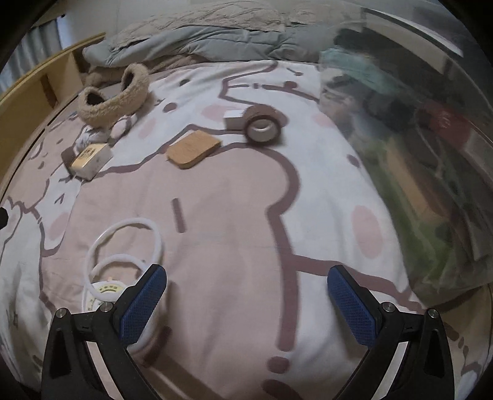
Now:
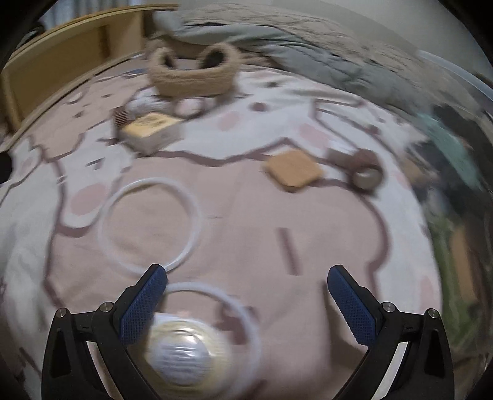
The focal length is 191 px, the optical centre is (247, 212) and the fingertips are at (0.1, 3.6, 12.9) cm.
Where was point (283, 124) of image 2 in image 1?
[191, 113]
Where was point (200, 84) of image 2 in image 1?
[115, 109]
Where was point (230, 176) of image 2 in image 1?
[144, 173]
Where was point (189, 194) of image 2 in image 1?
[116, 197]
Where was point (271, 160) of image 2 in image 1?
[170, 148]
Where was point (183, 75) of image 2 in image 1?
[101, 107]
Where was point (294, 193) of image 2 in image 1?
[191, 168]
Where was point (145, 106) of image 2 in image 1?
[85, 141]
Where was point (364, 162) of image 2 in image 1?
[250, 117]
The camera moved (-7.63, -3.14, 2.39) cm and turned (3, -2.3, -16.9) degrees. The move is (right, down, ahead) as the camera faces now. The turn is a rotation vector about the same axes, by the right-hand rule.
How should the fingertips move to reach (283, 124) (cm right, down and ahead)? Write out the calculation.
Match in image 1: (191, 113)
Lens distortion: too large to triangulate
Estimated depth ≈ 22.5 cm
Right of the camera ≈ 4.7 cm
Down from the camera ≈ -11.3 cm
From the fingertips = (right, down, depth) − fingertips = (4.7, -11.3, 22.5) − (0.1, 3.6, 12.9) = (4.6, -14.9, 9.6) cm
Between the fingers? no
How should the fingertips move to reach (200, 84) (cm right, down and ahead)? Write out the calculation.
Match in image 1: (115, 109)
Lens distortion: too large to triangulate
Estimated depth ≈ 19.4 cm
Right of the camera ≈ -5.9 cm
Down from the camera ≈ -16.0 cm
From the fingertips = (right, down, depth) − fingertips = (-5.9, -16.0, 19.4) − (0.1, 3.6, 12.9) = (-6.0, -19.6, 6.5) cm
Between the fingers? no
